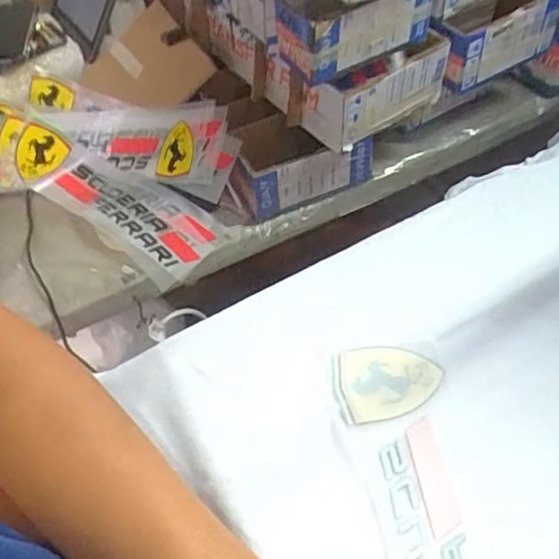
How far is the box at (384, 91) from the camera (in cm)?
65.4
